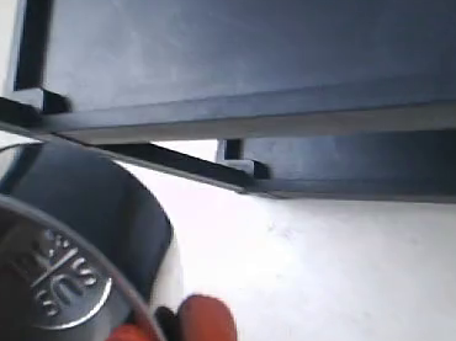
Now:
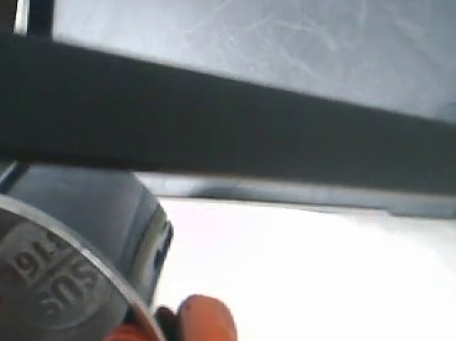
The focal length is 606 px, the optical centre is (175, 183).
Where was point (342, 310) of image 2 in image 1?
[284, 288]
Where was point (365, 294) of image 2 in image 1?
[309, 272]
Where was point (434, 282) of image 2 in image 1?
[376, 257]
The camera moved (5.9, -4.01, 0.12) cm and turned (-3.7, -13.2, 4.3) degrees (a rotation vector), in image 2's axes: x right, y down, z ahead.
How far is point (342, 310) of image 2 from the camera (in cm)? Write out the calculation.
Same point in image 1: (284, 288)
Lens distortion: small
Corrected for the turn = (284, 288) rotated by (3.7, 13.2, -4.3) degrees = (442, 240)
Disparity in x = 442 - 342 = 100 px
Pixels from centre = 442 - 175 = 267 px
Depth = (focal length * move right - pixels from centre * move ahead) / disparity = (606 * 5.9 - 267 * 0.12) / 100 = (3575.4 - 32.04) / 100 = 3543.36 / 100 = 35.4 cm
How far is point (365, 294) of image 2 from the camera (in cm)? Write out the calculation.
Same point in image 1: (309, 272)
Lens distortion: small
Corrected for the turn = (309, 272) rotated by (3.7, 13.2, -4.3) degrees = (470, 221)
Disparity in x = 470 - 365 = 105 px
Pixels from centre = 470 - 175 = 295 px
Depth = (focal length * move right - pixels from centre * move ahead) / disparity = (606 * 5.9 - 295 * 0.12) / 105 = (3575.4 - 35.4) / 105 = 3540 / 105 = 33.7 cm
